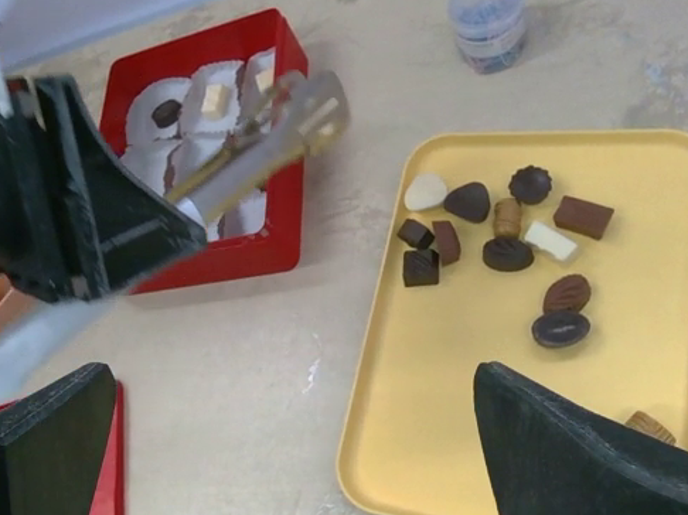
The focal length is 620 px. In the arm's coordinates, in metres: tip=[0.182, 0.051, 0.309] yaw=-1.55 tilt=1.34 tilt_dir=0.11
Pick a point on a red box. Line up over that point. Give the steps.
Red box: at (251, 255)
Where the gripper would land: (476, 510)
Error right in the image ≈ -0.150 m
Error up in the image ≈ 0.204 m
Image right, in the arm's axes = (cos(yaw), sin(yaw)) = (cos(-1.55), sin(-1.55)) = (0.021, -1.000)
Image up, in the arm's axes = (-sin(yaw), cos(yaw)) = (1.000, 0.021)
Move = error right × image right + error up × image up = -0.150 × (0.021, -1.000) + 0.204 × (1.000, 0.021) = (0.201, 0.154) m
Goal = tip + move = (0.182, 0.051) + (0.201, 0.154) = (0.383, 0.205) m
Distance to move = √(0.201² + 0.154²) = 0.253 m
Lined up already (within 0.02 m)? 0.253 ≥ 0.02, so no
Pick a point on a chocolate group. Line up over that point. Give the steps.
Chocolate group: at (559, 328)
Where the gripper would land: (476, 510)
Error right in the image ≈ 0.071 m
Error up in the image ≈ 0.110 m
Image right, in the arm's axes = (cos(yaw), sin(yaw)) = (cos(-1.55), sin(-1.55)) = (0.021, -1.000)
Image up, in the arm's axes = (-sin(yaw), cos(yaw)) = (1.000, 0.021)
Move = error right × image right + error up × image up = 0.071 × (0.021, -1.000) + 0.110 × (1.000, 0.021) = (0.111, -0.069) m
Goal = tip + move = (0.182, 0.051) + (0.111, -0.069) = (0.293, -0.018) m
Distance to move = √(0.111² + (-0.069)²) = 0.131 m
Lined up already (within 0.02 m)? 0.131 ≥ 0.02, so no
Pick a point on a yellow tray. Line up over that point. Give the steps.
Yellow tray: at (443, 328)
Where the gripper would land: (476, 510)
Error right in the image ≈ -0.007 m
Error up in the image ≈ 0.130 m
Image right, in the arm's axes = (cos(yaw), sin(yaw)) = (cos(-1.55), sin(-1.55)) = (0.021, -1.000)
Image up, in the arm's axes = (-sin(yaw), cos(yaw)) = (1.000, 0.021)
Move = error right × image right + error up × image up = -0.007 × (0.021, -1.000) + 0.130 × (1.000, 0.021) = (0.130, 0.010) m
Goal = tip + move = (0.182, 0.051) + (0.130, 0.010) = (0.312, 0.061) m
Distance to move = √(0.130² + 0.010²) = 0.130 m
Lined up already (within 0.02 m)? 0.130 ≥ 0.02, so no
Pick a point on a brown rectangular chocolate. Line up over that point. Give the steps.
Brown rectangular chocolate: at (581, 217)
Where the gripper would land: (476, 510)
Error right in the image ≈ 0.099 m
Error up in the image ≈ 0.190 m
Image right, in the arm's axes = (cos(yaw), sin(yaw)) = (cos(-1.55), sin(-1.55)) = (0.021, -1.000)
Image up, in the arm's axes = (-sin(yaw), cos(yaw)) = (1.000, 0.021)
Move = error right × image right + error up × image up = 0.099 × (0.021, -1.000) + 0.190 × (1.000, 0.021) = (0.192, -0.095) m
Goal = tip + move = (0.182, 0.051) + (0.192, -0.095) = (0.374, -0.044) m
Distance to move = √(0.192² + (-0.095)²) = 0.214 m
Lined up already (within 0.02 m)? 0.214 ≥ 0.02, so no
